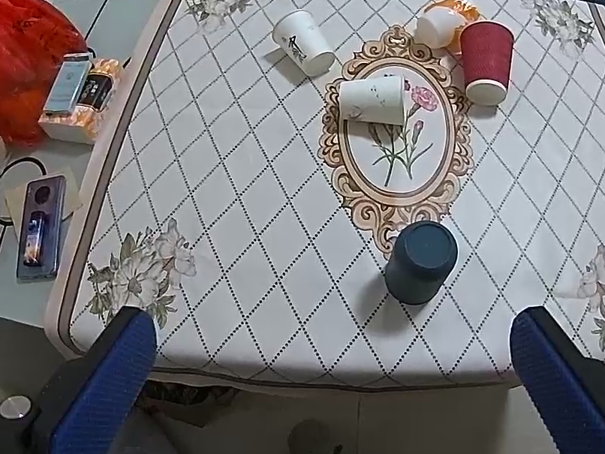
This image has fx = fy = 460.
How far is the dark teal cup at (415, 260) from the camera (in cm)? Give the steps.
Real size ≈ 6.4 cm
Opposite edges: (393, 246), (445, 280)
Size in pixels = √((445 − 393)² + (280 − 246)²) = 62 px
Depth = focal length × real size / size in pixels = 460 × 6.4 / 62 = 47.5 cm
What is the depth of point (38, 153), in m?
0.640
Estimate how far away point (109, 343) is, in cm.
9.3
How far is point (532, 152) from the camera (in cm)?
61.7
